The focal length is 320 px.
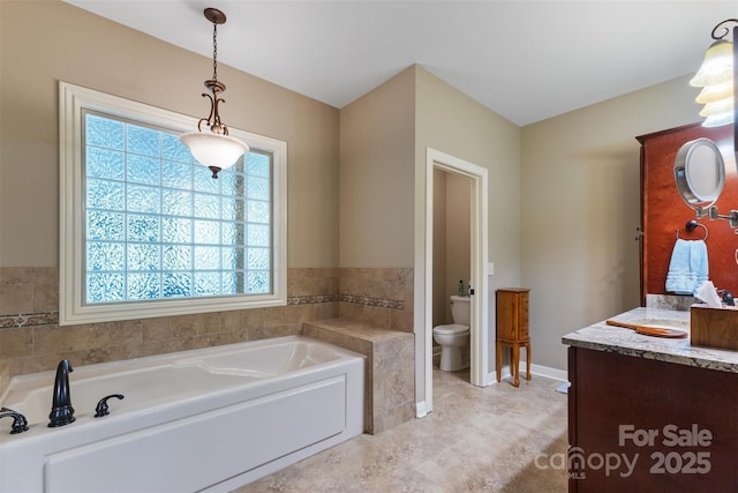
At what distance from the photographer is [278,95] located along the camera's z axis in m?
2.86

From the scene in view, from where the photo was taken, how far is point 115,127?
2.18 meters

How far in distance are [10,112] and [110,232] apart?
2.57 feet

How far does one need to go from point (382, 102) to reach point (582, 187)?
2.12 m

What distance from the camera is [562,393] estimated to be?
9.59 feet

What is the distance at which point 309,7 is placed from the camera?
6.41 ft

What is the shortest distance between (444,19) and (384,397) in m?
2.56

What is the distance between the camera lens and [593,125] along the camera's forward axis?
3.11 metres

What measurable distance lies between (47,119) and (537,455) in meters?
3.57

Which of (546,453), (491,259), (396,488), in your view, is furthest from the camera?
(491,259)

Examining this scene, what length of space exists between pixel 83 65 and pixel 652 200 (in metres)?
3.89

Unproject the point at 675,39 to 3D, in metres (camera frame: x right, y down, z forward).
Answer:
(2.08, -1.41, 2.20)

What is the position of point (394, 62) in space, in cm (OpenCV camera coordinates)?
(20, -142, 250)

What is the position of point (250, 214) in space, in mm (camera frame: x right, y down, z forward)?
(-1013, -277, 2768)

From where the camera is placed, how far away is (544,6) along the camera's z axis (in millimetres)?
1926

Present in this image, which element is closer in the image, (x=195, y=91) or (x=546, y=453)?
(x=546, y=453)

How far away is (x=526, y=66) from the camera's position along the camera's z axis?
254 centimetres

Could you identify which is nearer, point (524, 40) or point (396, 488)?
point (396, 488)

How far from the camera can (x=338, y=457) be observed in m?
2.00

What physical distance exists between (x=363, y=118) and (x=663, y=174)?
2.33 m

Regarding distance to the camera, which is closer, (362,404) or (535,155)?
(362,404)

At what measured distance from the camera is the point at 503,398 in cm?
283

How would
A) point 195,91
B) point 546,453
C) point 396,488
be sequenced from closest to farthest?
point 396,488 → point 546,453 → point 195,91
